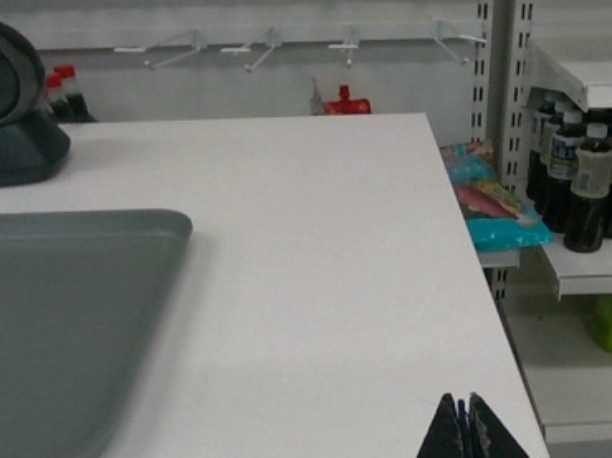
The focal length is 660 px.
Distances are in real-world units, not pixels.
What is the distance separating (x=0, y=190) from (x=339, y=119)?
0.342 meters

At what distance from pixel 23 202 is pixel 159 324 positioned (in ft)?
0.810

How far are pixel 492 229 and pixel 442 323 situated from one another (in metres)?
0.606

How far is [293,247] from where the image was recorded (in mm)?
489

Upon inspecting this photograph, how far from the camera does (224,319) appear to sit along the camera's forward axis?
0.411 metres

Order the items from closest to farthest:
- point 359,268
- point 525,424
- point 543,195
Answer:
point 525,424, point 359,268, point 543,195

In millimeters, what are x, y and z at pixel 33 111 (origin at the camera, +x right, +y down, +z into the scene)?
(-242, -105, 642)

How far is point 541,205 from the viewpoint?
1.180 meters

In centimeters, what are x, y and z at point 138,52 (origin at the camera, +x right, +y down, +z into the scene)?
(-28.9, -30.9, 122.8)

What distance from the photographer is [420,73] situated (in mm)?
1224

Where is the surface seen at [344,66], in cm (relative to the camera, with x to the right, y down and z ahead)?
(7.3, -29.4, 122.5)

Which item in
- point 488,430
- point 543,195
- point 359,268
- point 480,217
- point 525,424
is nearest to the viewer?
point 488,430

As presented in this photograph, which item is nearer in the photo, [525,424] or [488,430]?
[488,430]

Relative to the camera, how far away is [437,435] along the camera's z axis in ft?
0.284

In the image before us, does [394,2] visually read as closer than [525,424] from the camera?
No

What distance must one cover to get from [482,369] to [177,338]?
176 millimetres

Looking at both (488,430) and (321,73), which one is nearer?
(488,430)

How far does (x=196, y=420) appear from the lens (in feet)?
1.092

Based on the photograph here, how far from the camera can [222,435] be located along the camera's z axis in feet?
1.055

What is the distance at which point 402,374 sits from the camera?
35.3 centimetres

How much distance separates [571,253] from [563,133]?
20.2cm

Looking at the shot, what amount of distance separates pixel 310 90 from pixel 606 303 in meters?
0.685

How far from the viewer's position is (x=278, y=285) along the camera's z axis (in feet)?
1.457
